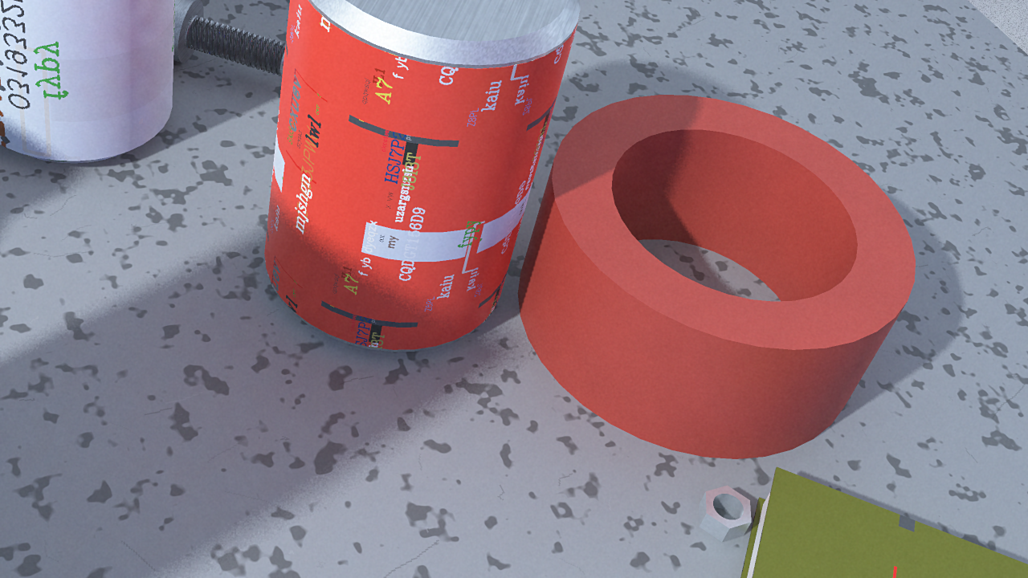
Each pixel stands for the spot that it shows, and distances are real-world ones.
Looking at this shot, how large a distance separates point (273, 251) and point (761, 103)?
229 millimetres

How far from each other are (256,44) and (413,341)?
0.454 ft

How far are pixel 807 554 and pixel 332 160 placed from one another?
0.161m

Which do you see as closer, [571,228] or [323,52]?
[323,52]

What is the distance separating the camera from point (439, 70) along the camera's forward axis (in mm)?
304

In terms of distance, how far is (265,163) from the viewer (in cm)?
42.6

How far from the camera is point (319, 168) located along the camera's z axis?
335mm

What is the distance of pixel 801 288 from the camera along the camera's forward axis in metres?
0.419

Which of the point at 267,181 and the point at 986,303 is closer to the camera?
the point at 267,181

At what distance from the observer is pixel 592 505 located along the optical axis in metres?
0.353

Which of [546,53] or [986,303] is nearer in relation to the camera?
[546,53]

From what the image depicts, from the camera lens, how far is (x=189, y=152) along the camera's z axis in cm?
42.2

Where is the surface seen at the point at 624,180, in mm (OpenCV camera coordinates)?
(35, -34, 406)

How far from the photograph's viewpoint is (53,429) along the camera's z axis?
33.4 cm

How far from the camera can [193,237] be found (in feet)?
1.295

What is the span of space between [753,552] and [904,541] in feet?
0.133

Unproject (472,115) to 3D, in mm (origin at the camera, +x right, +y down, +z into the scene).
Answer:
(-10, -43, 316)
